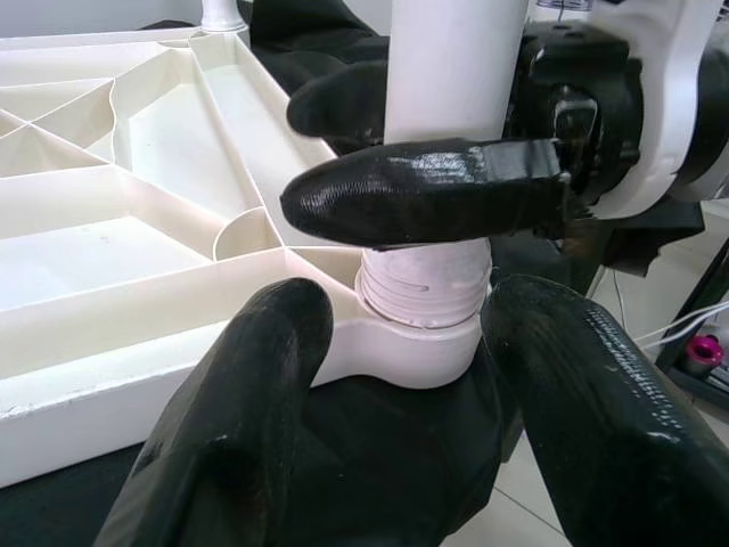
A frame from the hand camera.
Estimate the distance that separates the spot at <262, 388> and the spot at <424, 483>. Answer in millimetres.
About 117 mm
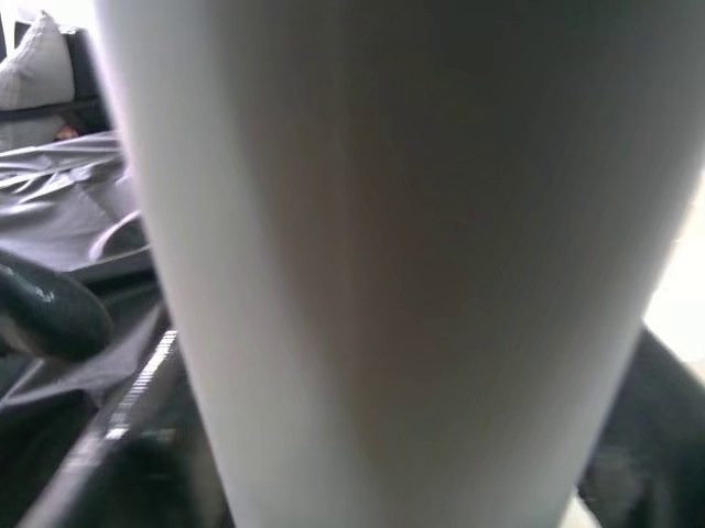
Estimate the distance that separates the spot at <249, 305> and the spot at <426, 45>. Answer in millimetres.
About 32 mm
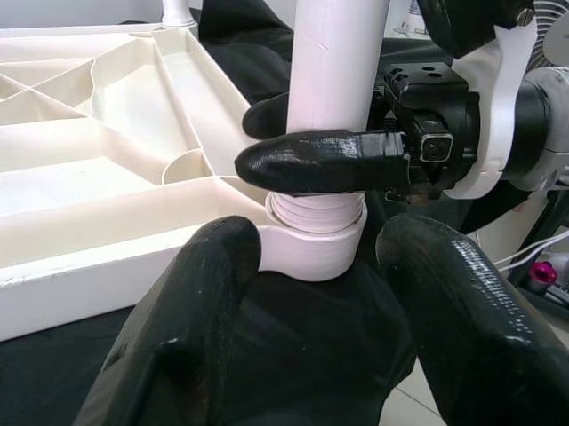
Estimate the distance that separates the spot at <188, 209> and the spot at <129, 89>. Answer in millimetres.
About 228 mm
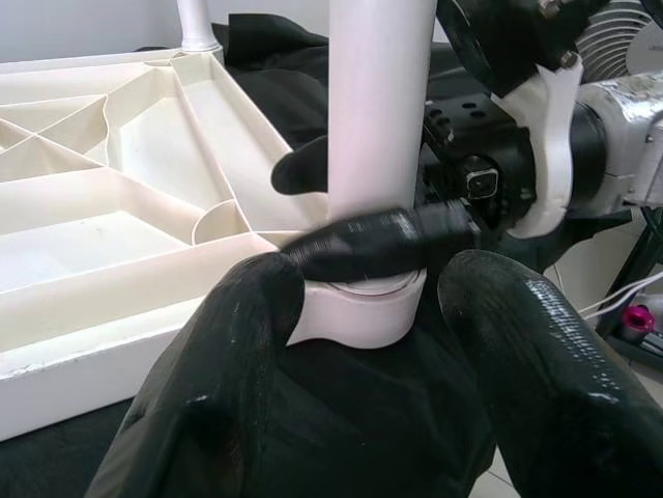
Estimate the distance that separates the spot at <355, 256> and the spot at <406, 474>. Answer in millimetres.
About 92 mm
